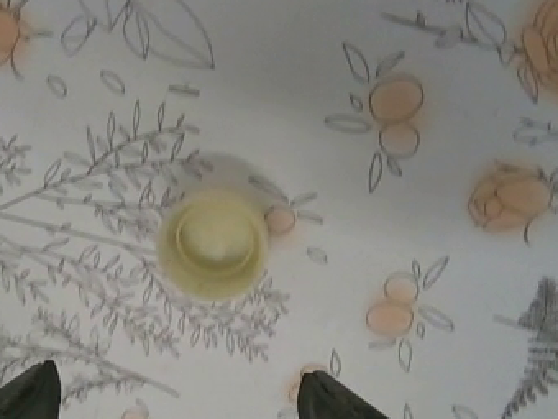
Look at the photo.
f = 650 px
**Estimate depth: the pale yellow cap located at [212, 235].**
0.182 meters

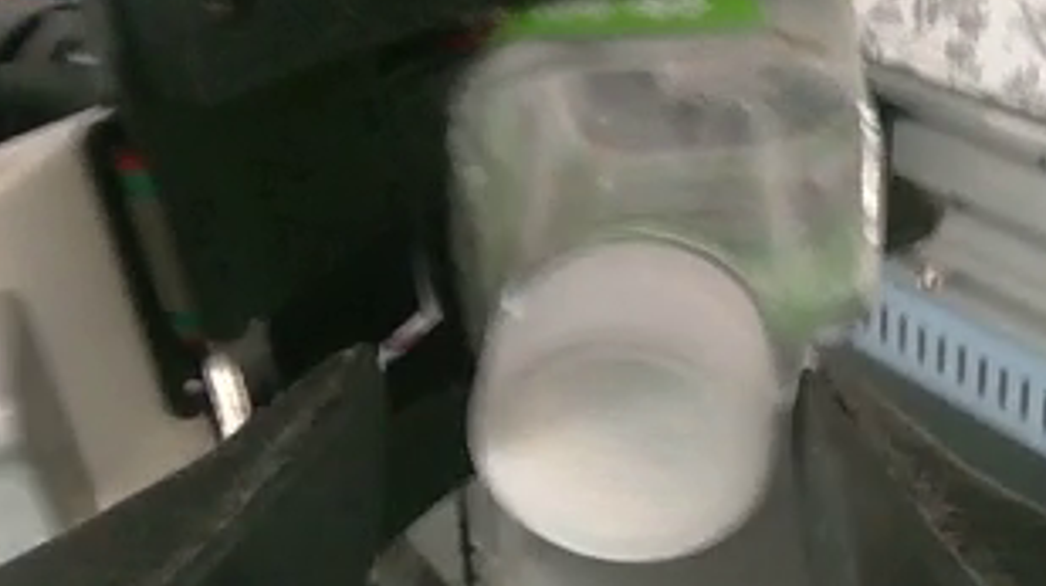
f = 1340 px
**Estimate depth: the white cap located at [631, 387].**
0.142 meters

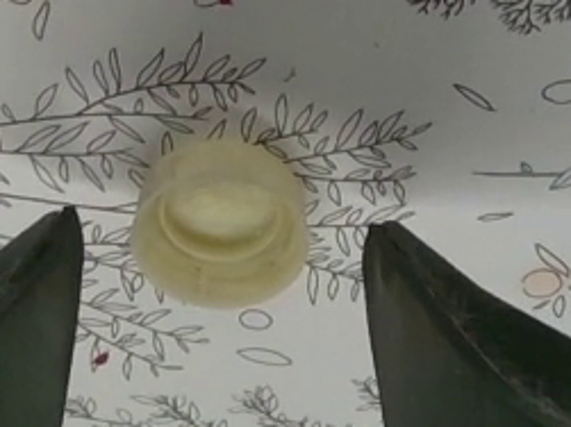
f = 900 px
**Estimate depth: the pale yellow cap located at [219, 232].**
0.157 meters

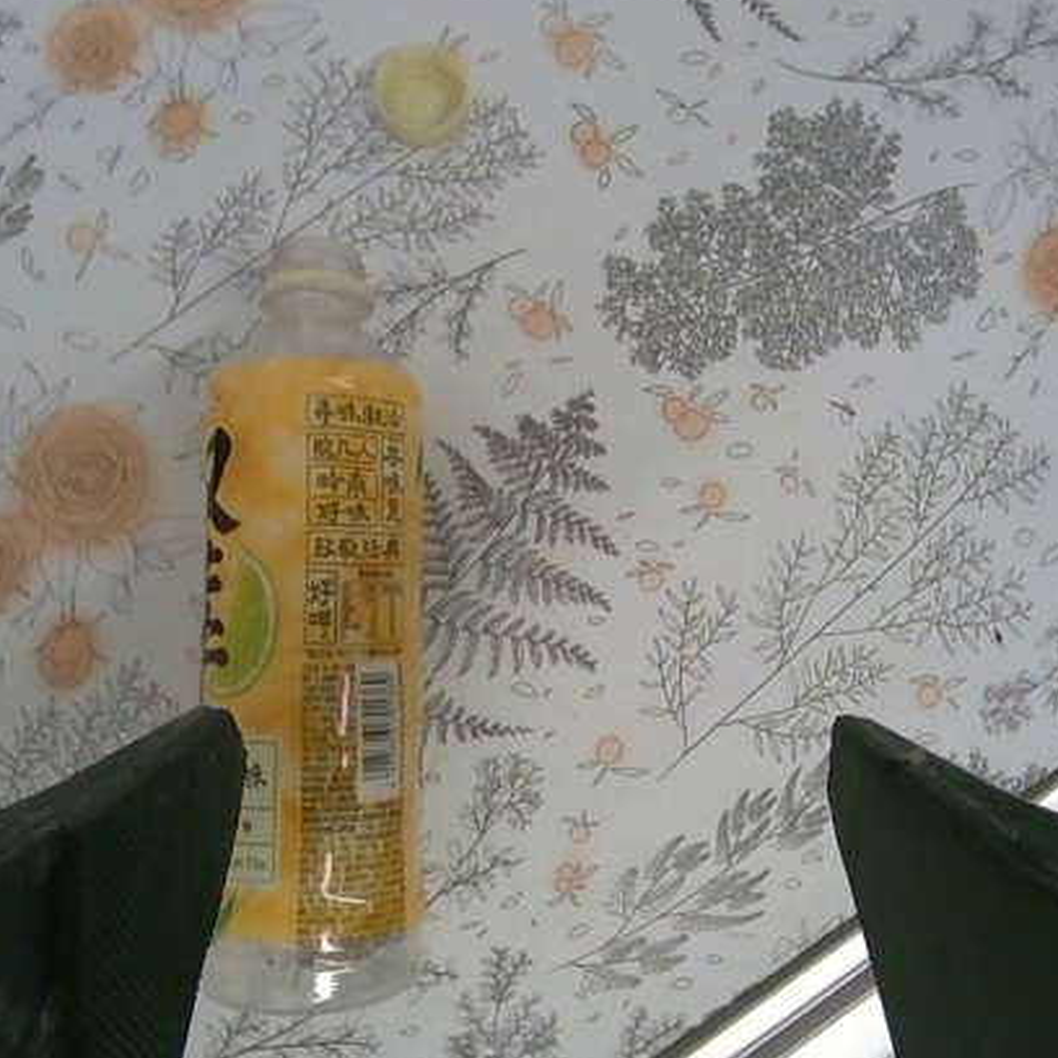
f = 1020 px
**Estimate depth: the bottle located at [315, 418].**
0.264 meters

